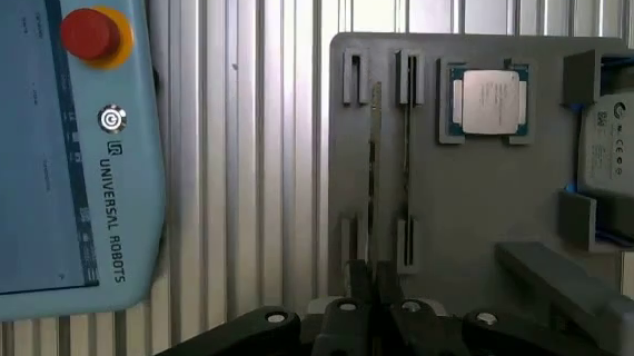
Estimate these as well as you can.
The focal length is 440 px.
- Is the grey parts tray located at (482, 190) lost if only the right half of the frame is kept?
A) no
B) yes
- A) no
- If I pad the canvas so the square silver processor ends up centred, which side needs no padding, right or left?
A) left
B) right
- A) left
